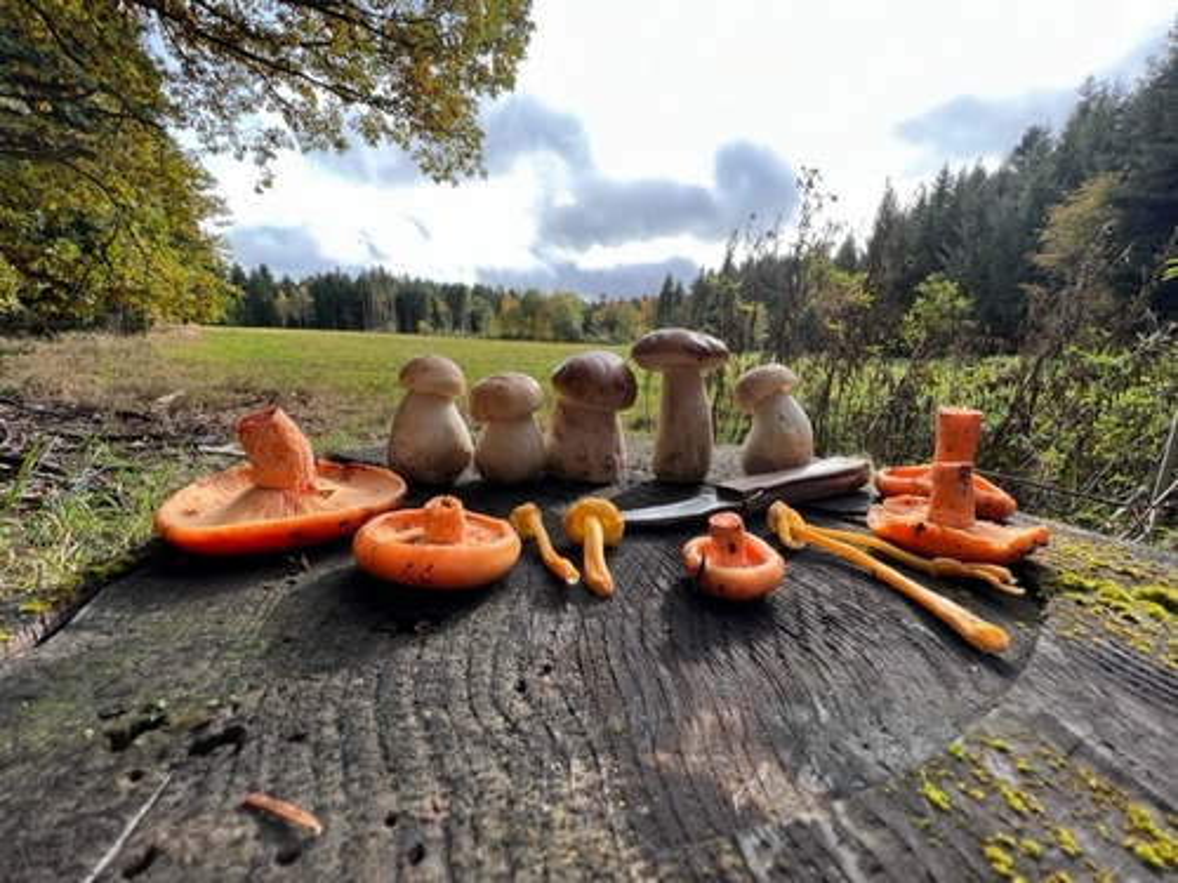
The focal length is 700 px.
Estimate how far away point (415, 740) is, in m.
0.213
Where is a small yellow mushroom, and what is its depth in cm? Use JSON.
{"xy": [594, 538], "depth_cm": 32.4}
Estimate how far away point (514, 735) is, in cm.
21.6
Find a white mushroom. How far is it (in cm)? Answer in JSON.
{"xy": [682, 401], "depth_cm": 45.1}
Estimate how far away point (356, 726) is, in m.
0.217
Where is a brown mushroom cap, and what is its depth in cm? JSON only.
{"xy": [679, 349], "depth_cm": 42.8}
